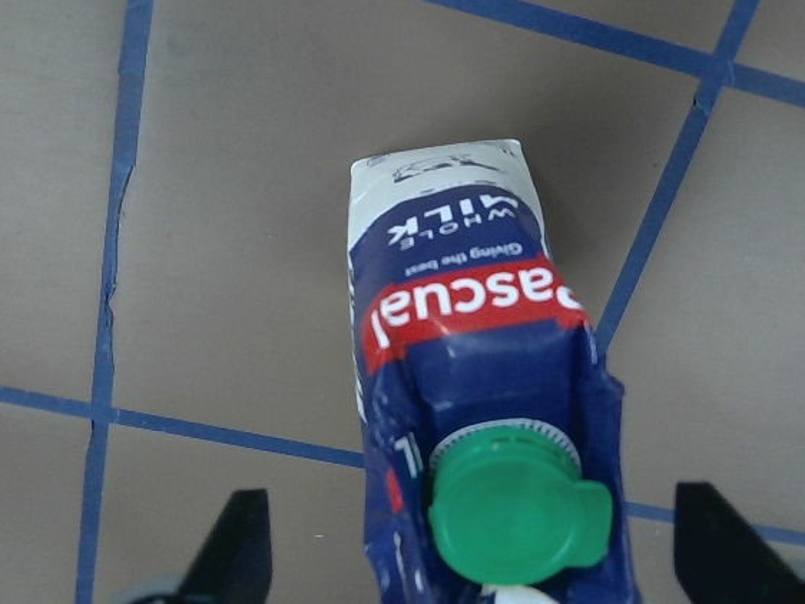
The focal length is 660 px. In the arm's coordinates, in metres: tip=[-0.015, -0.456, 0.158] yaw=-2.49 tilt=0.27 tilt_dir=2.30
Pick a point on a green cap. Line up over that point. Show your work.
Green cap: pixel (516, 517)
Going straight down, the gripper lands at: (468, 504)
Gap right in the image ≈ 0.007 m
Gap up in the image ≈ 0.020 m
Image right, in the arm's axes = (cos(yaw), sin(yaw)) = (cos(-2.49), sin(-2.49)) = (-0.795, -0.606)
Image up, in the arm's axes = (-sin(yaw), cos(yaw)) = (0.606, -0.795)
Move = gap right × image right + gap up × image up = 0.007 × (-0.795, -0.606) + 0.020 × (0.606, -0.795) = (0.007, -0.020) m
Target = tip + move = (-0.015, -0.456) + (0.007, -0.020) = (-0.008, -0.476) m
Length of the move = √(0.007² + (-0.020)²) = 0.021 m
Lined up before moving (within 0.02 m)? 0.021 ≥ 0.02, so no
